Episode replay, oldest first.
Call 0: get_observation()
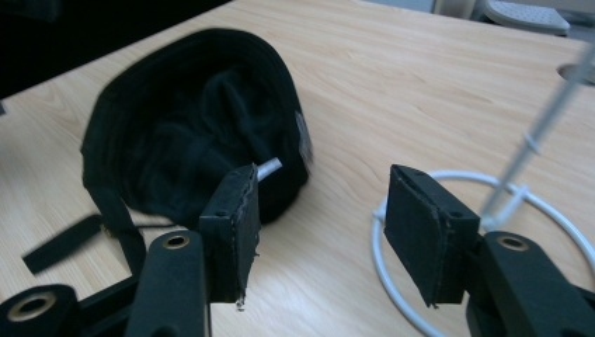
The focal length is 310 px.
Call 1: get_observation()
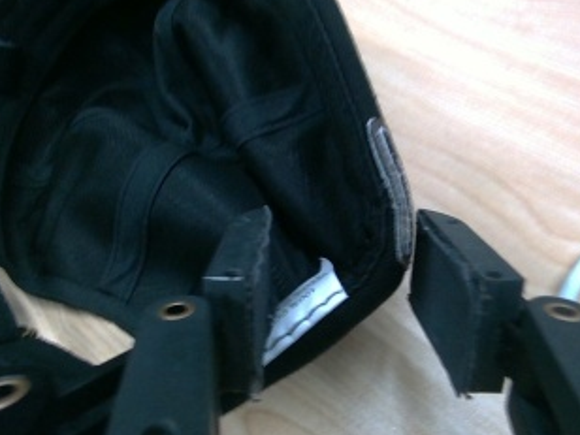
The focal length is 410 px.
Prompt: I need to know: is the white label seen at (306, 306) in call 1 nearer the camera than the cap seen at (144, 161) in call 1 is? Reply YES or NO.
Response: YES

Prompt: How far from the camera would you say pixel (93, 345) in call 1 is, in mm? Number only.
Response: 150

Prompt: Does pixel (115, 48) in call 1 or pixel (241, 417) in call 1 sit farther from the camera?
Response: pixel (115, 48) in call 1

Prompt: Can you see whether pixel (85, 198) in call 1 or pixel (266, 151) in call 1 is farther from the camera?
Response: pixel (85, 198) in call 1

